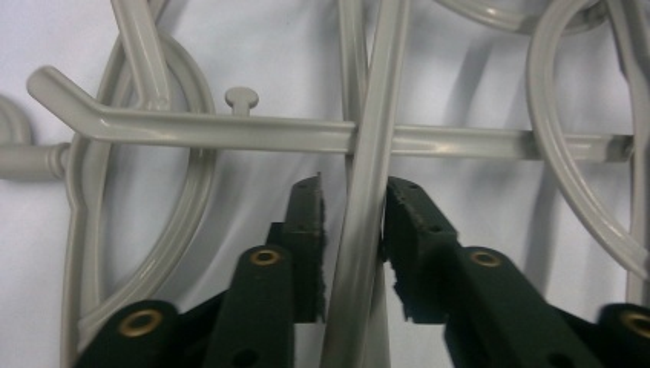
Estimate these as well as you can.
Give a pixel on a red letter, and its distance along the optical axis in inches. I'd need a view that shows the red letter, and this one doesn't.
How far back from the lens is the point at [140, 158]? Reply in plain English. Approximately 5.2 inches.
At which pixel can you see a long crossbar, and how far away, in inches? [307, 137], 4.2 inches
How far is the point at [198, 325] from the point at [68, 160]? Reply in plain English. My estimate is 3.7 inches.
